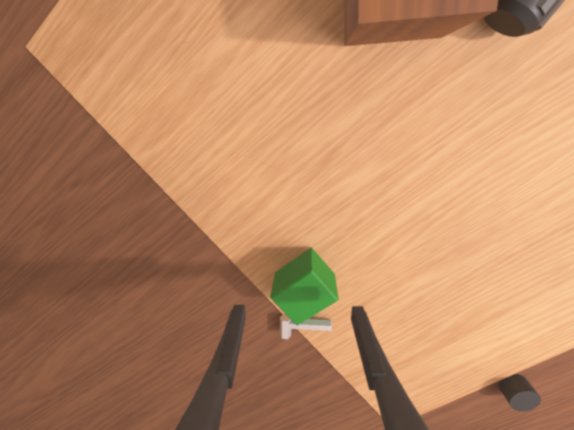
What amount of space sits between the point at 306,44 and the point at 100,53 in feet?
0.35

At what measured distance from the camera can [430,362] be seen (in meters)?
0.21

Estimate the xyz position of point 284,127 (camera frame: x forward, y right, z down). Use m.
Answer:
(0.162, -0.001, -0.047)

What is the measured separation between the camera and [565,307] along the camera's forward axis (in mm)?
188

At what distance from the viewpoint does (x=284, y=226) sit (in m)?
0.18

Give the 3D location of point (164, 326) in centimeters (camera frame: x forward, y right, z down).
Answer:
(21.9, -8.9, 8.2)

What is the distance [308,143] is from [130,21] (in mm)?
107

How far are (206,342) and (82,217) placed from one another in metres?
0.12

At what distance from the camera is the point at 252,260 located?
192mm

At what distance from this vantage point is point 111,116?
166 mm

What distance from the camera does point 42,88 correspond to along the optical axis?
16.5 centimetres

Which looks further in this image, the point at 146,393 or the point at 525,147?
the point at 146,393

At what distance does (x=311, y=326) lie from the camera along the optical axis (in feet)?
0.65

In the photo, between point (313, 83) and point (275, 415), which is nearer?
point (313, 83)

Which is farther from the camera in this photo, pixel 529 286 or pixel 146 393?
pixel 146 393

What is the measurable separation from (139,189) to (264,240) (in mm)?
82

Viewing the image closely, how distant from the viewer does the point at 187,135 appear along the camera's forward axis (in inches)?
6.58
